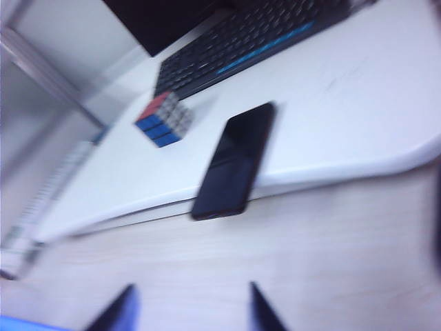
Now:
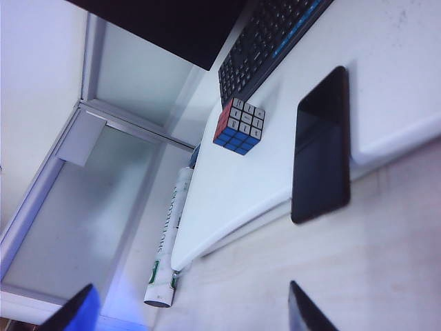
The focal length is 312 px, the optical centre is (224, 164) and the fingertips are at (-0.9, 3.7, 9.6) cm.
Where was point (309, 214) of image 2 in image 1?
[206, 214]
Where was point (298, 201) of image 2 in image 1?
[201, 200]
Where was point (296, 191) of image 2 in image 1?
[201, 192]
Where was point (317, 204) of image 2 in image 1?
[214, 208]
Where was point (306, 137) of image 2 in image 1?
[224, 156]
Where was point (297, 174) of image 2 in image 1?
[205, 182]
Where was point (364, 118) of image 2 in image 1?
[277, 149]
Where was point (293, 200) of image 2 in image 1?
[196, 200]
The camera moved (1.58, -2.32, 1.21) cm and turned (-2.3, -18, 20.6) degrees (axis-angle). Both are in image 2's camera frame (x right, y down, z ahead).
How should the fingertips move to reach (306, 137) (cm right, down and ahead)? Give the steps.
In image 1: (224, 156)
Lens distortion: small
Corrected for the turn = (224, 156) rotated by (2.3, 18, -20.6) degrees = (318, 125)
Parallax in x = 318 - 306 = 12 px
Pixels from centre = 318 - 224 = 94 px
Depth = (focal length · move right - pixels from centre · move ahead) / parallax = (312 · 1.58 - 94 · 1.21) / 12 = (492.96 - 113.74) / 12 = 379.22 / 12 = 31.6 cm
Right of the camera = (x - centre x) · depth / focal length = (306 - 224) · 31.6 / 312 = 8.3 cm
Down from the camera = (y - centre y) · depth / focal length = (137 - 164) · 31.6 / 312 = -2.7 cm
Offset = (right, down, depth) - fingertips = (8.3, -2.7, 31.6) - (-0.9, 3.7, 9.6) = (9.2, -6.4, 22.0) cm
Between the fingers? no
